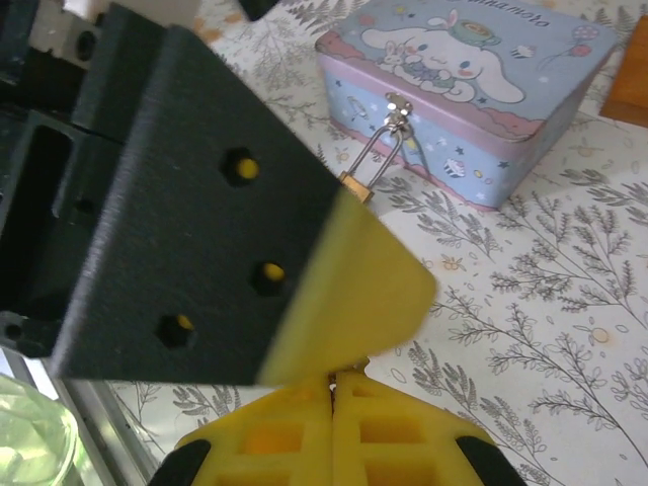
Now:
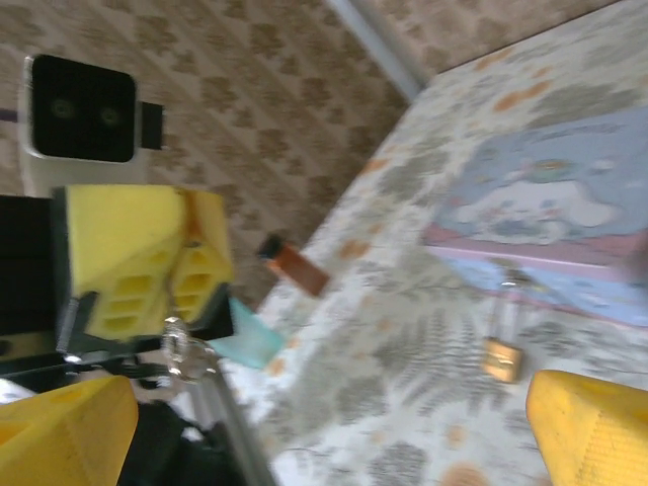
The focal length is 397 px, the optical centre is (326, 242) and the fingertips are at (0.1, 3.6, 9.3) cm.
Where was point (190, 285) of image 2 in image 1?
out of view
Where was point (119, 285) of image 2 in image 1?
out of view
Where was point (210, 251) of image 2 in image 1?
out of view
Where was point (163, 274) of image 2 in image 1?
out of view
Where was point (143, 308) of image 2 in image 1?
out of view
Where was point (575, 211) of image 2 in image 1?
[487, 81]
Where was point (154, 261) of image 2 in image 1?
out of view
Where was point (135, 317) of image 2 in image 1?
out of view
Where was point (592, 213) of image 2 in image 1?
[502, 89]
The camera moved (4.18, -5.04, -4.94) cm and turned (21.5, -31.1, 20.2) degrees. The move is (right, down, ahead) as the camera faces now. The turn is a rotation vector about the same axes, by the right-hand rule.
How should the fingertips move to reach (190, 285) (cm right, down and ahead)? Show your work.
Same point in image 1: out of view, so can't triangulate
Depth ≈ 13.2 cm
Right of the camera = (x − centre x) × depth / focal length = (190 − 326) × 13.2 / 397 = -4.5 cm
Down from the camera = (y − centre y) × depth / focal length = (285 − 242) × 13.2 / 397 = 1.4 cm
Offset = (right, down, depth) − fingertips = (-4.5, 1.4, 13.2) − (0.1, 3.6, 9.3) = (-4.6, -2.2, 3.9) cm
Would closing now pinch that exact spot? no
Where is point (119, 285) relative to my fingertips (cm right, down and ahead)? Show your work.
Same point in image 1: out of view, so can't triangulate
Depth ≈ 11.5 cm
Right of the camera = (x − centre x) × depth / focal length = (119 − 326) × 11.5 / 397 = -6.0 cm
Down from the camera = (y − centre y) × depth / focal length = (285 − 242) × 11.5 / 397 = 1.2 cm
Offset = (right, down, depth) − fingertips = (-6.0, 1.2, 11.5) − (0.1, 3.6, 9.3) = (-6.1, -2.4, 2.2) cm
Would closing now pinch that exact spot? no
